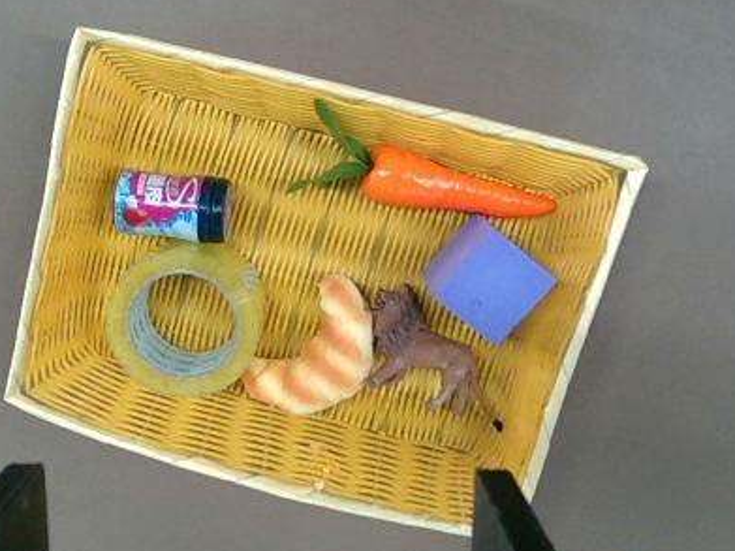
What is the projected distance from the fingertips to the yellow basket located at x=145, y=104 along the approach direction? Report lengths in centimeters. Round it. 39 cm.
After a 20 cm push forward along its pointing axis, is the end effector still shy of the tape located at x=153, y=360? Yes.
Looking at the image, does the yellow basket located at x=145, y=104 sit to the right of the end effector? No.
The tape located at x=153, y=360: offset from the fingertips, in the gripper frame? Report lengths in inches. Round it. In the end effector's own frame, reaching the tape located at x=153, y=360 takes a move of 4 in to the left, 3 in down and 14 in forward.
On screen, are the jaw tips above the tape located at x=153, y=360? No.
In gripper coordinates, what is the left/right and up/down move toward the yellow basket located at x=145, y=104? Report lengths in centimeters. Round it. It's 11 cm to the left and 10 cm up in the gripper's frame.
